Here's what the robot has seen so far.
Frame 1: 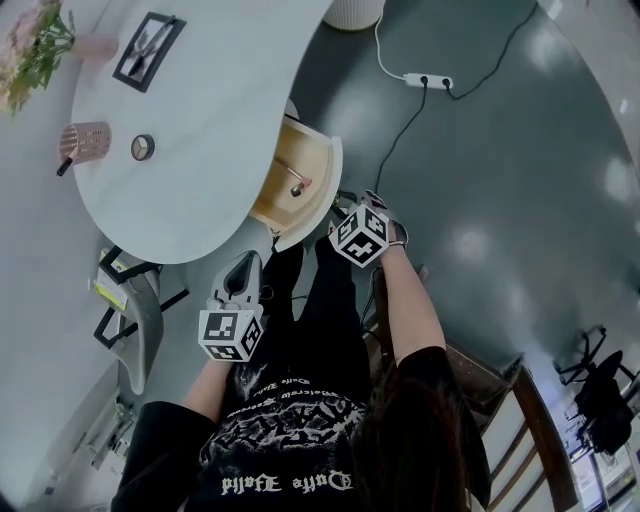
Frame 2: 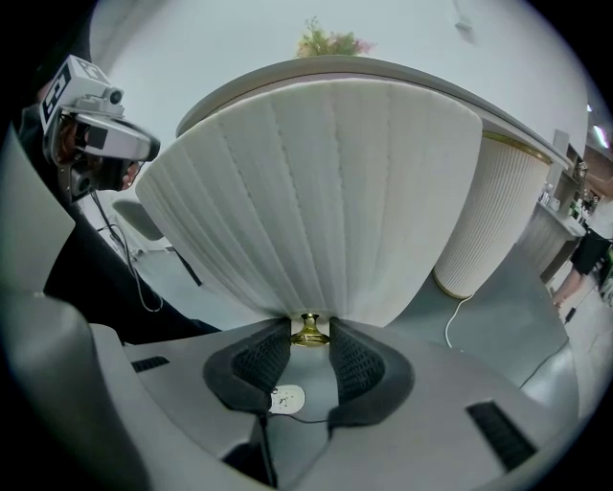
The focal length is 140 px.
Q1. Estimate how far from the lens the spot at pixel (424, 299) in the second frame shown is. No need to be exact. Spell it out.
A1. Sixty-two centimetres

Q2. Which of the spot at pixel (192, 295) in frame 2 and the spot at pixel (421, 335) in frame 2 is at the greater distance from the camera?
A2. The spot at pixel (192, 295) in frame 2

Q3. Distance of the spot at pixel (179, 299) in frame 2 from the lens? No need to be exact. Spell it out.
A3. Ninety-one centimetres

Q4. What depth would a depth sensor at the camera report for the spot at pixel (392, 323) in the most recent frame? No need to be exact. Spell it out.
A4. Fifty-nine centimetres

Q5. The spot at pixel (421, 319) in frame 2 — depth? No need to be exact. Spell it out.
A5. Fifty-five centimetres

